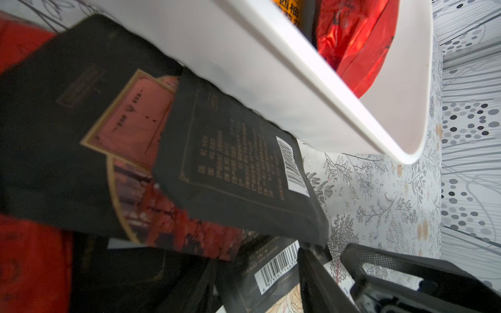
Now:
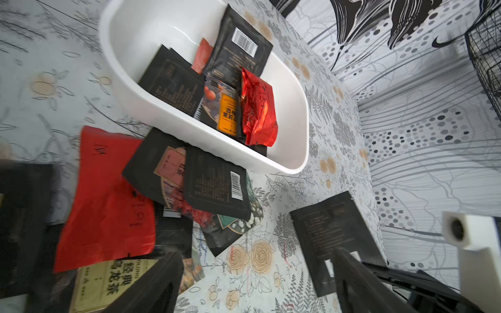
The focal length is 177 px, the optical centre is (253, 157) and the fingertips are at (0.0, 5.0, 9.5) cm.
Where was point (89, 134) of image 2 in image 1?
out of view
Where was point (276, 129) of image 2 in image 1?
[381, 62]
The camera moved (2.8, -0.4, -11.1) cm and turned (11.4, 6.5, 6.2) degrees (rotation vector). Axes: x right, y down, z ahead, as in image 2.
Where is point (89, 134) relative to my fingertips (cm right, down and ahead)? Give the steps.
In image 1: out of view, so can't triangulate
Estimated depth: about 14.4 cm
Right of the camera = (x - centre x) * depth / focal length = (89 - 253) * 14.4 / 177 = -13.3 cm
Down from the camera = (y - centre y) * depth / focal length = (134 - 157) * 14.4 / 177 = -1.9 cm
From the fingertips = (right, down, depth) - fingertips = (-13.3, -1.9, 14.4) - (0.0, 5.0, 9.5) = (-13.3, -6.9, 4.9) cm
Between the fingers? no
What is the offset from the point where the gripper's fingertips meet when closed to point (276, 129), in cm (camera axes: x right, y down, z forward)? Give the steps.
In image 1: (381, 62)
Lens distortion: small
With the camera's turn undone = (381, 62) rotated by (-11.4, -6.5, -6.2) degrees = (336, 98)
Parallax in x = 336 - 276 = 60 px
Pixels from centre = 336 - 253 = 83 px
Depth = (focal length * move right - pixels from centre * move ahead) / parallax = (177 * 2.8 - 83 * (-11.1)) / 60 = (495.6 - (-921.3)) / 60 = 1416.9 / 60 = 23.6 cm
Right of the camera: about 3.2 cm
Down from the camera: about -3.5 cm
From the fingertips = (right, down, depth) - fingertips = (3.2, -3.5, 23.6) - (0.0, 5.0, 9.5) = (3.2, -8.5, 14.1) cm
Between the fingers? no
